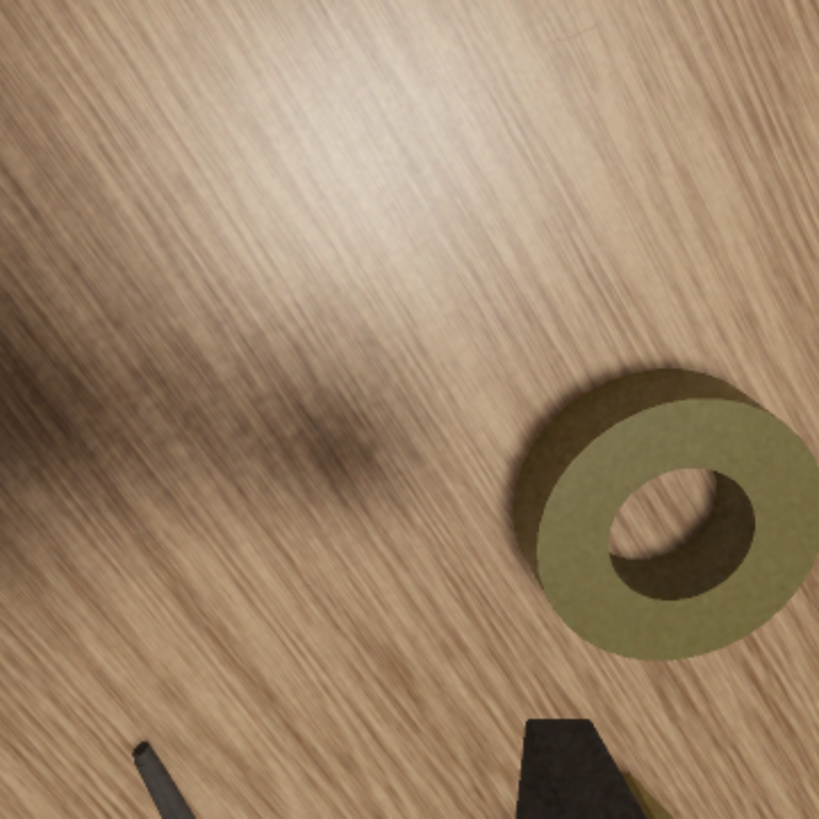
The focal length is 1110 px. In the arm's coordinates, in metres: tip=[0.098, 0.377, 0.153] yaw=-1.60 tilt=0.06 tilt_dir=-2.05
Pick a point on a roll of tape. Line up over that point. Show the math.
Roll of tape: at (708, 569)
Where the gripper would land: (230, 504)
Gap right in the picture ~ 0.107 m
Gap up in the picture ~ -0.011 m
Picture right, in the arm's axes = (cos(yaw), sin(yaw)) = (cos(-1.60), sin(-1.60)) = (-0.029, -1.000)
Picture up, in the arm's axes = (-sin(yaw), cos(yaw)) = (1.000, -0.029)
Move = gap right * picture right + gap up * picture up = 0.107 * (-0.029, -1.000) + (-0.011) * (1.000, -0.029) = (-0.014, -0.107) m
Goal = tip + move = (0.098, 0.377) + (-0.014, -0.107) = (0.084, 0.270) m
Length of the move = sqrt((-0.014)**2 + (-0.107)**2) = 0.108 m
Lined up already (within 0.02 m)? 0.108 >= 0.02, so no
